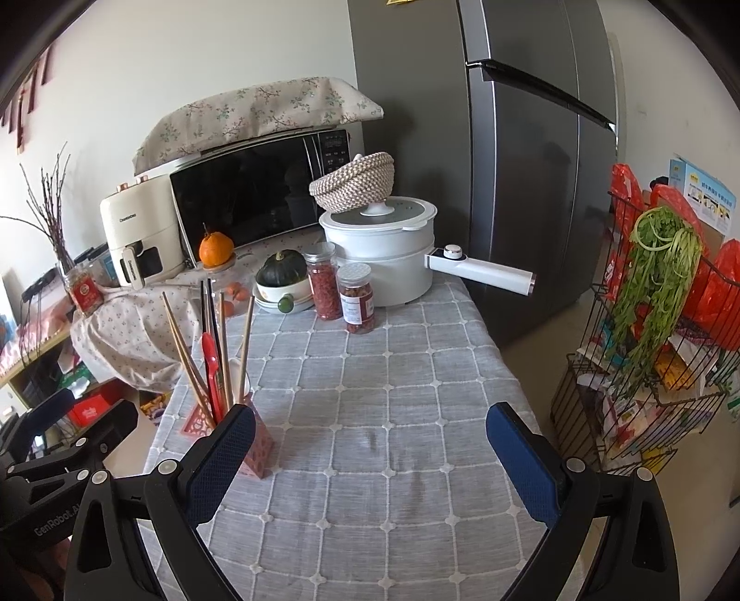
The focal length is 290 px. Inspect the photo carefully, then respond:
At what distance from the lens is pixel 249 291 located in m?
0.65

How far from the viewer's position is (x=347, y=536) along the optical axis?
248 mm

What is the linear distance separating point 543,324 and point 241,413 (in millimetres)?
1076

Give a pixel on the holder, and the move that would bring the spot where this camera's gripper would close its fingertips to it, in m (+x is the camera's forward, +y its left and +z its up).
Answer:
(259, 451), offset (0.188, 0.144, -0.124)

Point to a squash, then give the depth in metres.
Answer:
(281, 281), 0.561 metres

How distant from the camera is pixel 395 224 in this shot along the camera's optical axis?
463 mm

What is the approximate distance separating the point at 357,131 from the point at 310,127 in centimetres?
34.3

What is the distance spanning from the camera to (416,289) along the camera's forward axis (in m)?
0.56

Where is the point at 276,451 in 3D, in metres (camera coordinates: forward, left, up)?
(0.343, 0.129, -0.171)

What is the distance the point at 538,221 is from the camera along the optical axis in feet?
2.01

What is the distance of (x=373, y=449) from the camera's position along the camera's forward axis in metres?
0.34

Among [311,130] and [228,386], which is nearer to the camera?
[228,386]

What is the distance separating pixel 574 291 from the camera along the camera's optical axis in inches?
37.39

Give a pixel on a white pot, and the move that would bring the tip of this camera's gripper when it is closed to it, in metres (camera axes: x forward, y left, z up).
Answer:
[386, 250], offset (0.352, -0.024, 0.166)

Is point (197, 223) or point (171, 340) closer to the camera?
point (197, 223)

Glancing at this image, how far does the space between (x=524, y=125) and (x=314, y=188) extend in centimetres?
47.4

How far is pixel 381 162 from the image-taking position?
0.46 metres

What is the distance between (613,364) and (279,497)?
55.5 cm

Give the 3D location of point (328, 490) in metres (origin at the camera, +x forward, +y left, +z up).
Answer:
(0.297, 0.052, -0.197)

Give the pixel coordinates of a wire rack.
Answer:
(637,425)

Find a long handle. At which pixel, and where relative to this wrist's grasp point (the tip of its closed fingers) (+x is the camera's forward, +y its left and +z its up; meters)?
(483, 272), offset (0.341, -0.194, 0.130)

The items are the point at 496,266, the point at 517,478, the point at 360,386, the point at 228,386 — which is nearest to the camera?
the point at 517,478
